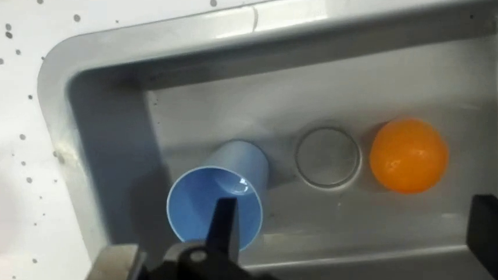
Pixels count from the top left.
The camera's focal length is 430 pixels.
[request] the round plain orange ball located at (408, 155), width
[reply] about 4.0 cm
[request] What's the distance to the round plain orange ball located at (408, 155) from the camera position?
[reply] about 21.5 cm
